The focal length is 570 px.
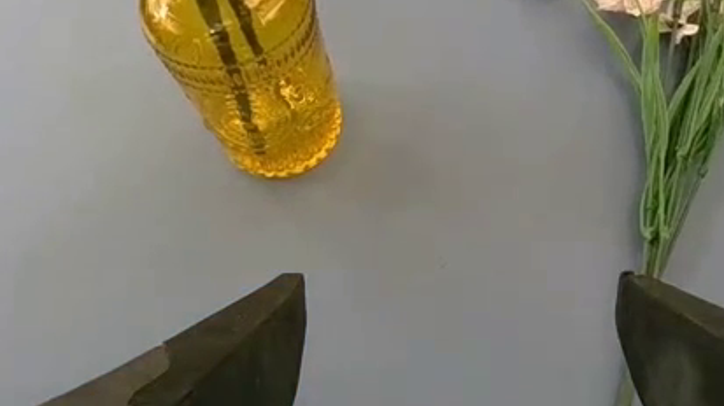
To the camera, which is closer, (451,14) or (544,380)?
(544,380)

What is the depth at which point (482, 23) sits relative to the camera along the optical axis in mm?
305

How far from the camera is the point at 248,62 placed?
8.26 inches

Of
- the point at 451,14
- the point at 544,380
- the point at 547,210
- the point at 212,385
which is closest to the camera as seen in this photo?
the point at 212,385

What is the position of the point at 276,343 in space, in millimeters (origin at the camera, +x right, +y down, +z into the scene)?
(-13, 22, 90)

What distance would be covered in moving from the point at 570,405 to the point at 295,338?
169 millimetres

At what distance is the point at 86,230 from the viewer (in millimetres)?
285

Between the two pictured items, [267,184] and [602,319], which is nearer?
[602,319]

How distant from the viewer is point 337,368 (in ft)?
0.799

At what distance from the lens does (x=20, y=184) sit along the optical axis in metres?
0.301

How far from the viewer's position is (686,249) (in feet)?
0.796

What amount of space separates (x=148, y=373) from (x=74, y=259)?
23.8cm

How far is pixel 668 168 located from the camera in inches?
9.84

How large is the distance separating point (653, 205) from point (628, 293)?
16.6cm

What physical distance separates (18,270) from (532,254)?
241mm

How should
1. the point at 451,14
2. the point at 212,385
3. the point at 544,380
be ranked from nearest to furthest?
the point at 212,385, the point at 544,380, the point at 451,14

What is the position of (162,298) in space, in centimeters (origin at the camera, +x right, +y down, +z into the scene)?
(-9.0, 4.3, 26.7)

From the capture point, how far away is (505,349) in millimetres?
237

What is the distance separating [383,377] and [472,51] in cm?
17.3

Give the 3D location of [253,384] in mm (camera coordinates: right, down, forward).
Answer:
(-15, 26, 82)

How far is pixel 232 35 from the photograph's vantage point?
0.203 metres

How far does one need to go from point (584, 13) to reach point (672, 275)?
0.151 meters

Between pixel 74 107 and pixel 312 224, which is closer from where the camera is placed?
pixel 312 224
